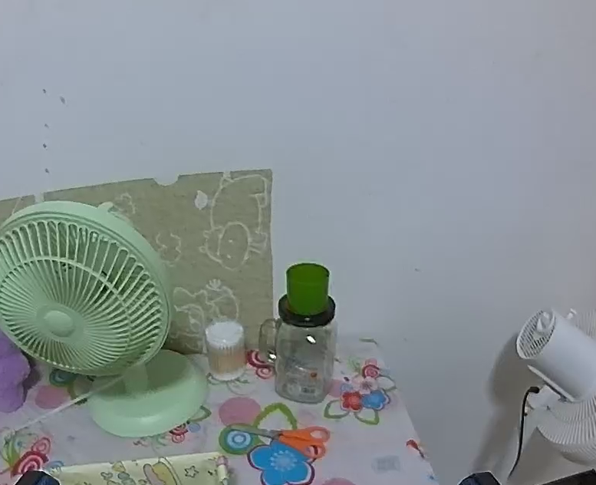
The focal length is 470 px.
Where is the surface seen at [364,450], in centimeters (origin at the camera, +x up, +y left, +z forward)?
(-25.4, -8.7, 54.2)

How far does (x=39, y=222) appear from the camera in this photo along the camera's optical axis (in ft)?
1.304

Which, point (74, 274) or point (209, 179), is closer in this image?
point (74, 274)

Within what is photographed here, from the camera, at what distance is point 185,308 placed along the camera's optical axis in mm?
697

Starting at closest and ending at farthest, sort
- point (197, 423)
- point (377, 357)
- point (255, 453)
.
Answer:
point (255, 453), point (197, 423), point (377, 357)

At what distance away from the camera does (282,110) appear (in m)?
0.609

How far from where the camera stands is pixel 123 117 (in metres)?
0.571

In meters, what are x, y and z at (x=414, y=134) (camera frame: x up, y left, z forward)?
(0.158, -0.166, 0.653)

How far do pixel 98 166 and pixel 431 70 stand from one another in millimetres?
469

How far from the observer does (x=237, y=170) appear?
63.1 cm

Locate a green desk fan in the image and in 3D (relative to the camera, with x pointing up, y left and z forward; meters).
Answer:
(85, 308), at (-0.057, 0.203, 0.418)

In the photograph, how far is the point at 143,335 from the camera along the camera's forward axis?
461 millimetres

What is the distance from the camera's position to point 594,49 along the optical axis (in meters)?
0.632

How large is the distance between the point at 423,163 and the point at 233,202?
279 mm

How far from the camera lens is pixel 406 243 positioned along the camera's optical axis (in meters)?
0.722

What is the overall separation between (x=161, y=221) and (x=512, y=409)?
834mm

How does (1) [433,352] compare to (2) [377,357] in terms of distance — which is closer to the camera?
(2) [377,357]

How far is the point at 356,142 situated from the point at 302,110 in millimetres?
87

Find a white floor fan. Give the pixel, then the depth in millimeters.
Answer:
[591, 384], 645 millimeters
